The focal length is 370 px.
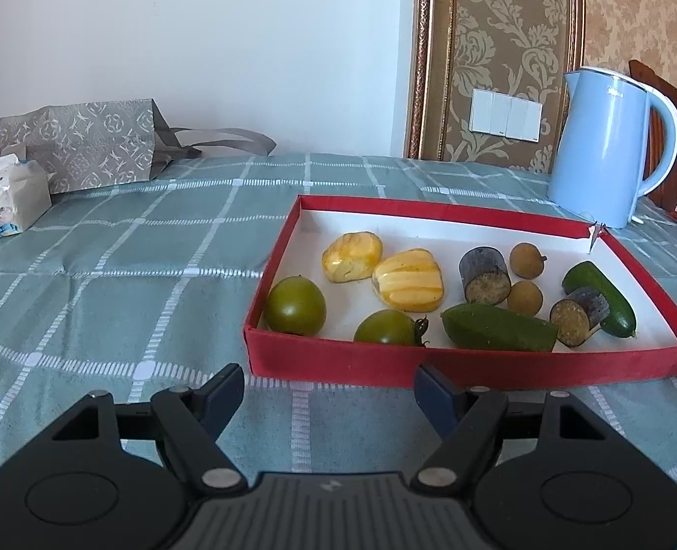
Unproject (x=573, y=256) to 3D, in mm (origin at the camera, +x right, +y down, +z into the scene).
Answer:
(242, -20, 322)

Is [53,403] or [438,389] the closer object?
[438,389]

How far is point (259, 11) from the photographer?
0.59 meters

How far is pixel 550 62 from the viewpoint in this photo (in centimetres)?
59.5

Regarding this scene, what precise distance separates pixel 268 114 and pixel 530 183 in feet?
1.73

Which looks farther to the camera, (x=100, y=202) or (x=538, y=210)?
(x=538, y=210)

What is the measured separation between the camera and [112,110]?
39.3 cm

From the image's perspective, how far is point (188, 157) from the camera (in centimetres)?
56.6

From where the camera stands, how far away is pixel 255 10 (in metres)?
0.58

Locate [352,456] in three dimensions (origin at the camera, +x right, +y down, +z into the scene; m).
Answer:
(0.006, 0.080, 0.149)

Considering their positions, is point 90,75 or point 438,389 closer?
point 438,389

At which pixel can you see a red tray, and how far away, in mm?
(457, 363), 169 mm

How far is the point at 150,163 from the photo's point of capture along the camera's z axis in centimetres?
43.4

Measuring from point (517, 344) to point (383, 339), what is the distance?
75mm

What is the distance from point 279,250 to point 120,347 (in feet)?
0.41

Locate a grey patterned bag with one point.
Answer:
(84, 152)

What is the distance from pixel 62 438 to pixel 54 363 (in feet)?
0.51

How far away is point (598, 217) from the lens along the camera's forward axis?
1.438 ft

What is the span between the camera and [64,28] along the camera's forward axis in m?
0.51
